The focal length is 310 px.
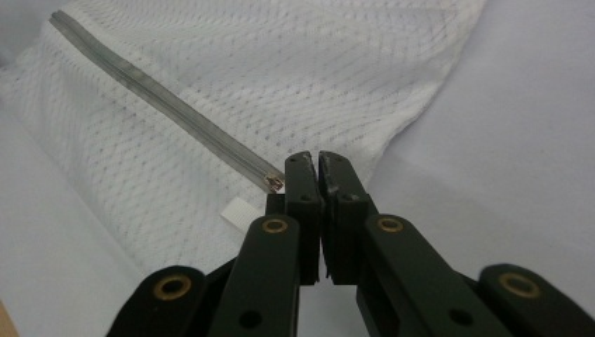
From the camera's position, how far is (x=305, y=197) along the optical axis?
0.079 m

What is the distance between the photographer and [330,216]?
0.258 ft

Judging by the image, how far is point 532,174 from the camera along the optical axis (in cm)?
12.5

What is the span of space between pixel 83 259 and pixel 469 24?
0.790 ft

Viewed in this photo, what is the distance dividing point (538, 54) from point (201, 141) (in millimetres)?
171

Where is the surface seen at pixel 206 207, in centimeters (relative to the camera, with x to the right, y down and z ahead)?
(-4.1, 1.8, 14.0)

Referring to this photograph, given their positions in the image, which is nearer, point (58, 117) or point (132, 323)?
point (132, 323)

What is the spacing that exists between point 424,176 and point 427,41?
77 millimetres

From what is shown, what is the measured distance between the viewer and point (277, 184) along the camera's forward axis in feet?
0.421

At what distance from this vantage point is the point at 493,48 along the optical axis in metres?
0.154

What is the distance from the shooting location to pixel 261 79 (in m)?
0.169

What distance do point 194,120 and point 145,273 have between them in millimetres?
79

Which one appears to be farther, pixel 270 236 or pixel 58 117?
pixel 58 117

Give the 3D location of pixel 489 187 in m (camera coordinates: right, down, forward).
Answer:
(0.081, 0.008, 0.128)

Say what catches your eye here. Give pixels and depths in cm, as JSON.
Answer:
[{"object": "small white tag", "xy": [239, 211], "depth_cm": 13.1}]

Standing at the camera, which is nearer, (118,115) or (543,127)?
(543,127)

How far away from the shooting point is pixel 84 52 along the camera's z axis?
8.03 inches

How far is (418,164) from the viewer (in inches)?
5.47
